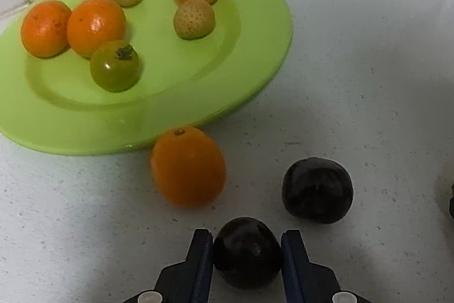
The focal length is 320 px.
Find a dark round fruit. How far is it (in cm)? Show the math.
Position in the image: (248, 254)
Opposite edges: (221, 275), (272, 233)
Size in the image = √((272 - 221)² + (275 - 233)²) = 66 px
Physical size ≈ 2.4 cm
Distance from the camera = focal length × physical size / size in the image = 320 × 2.4 / 66 = 11.6 cm
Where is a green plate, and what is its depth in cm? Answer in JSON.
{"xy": [47, 105], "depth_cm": 15.6}
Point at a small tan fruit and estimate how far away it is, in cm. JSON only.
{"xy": [193, 17], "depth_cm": 18.4}
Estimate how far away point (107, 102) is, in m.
0.166
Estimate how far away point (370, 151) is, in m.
0.164
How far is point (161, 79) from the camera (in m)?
0.178
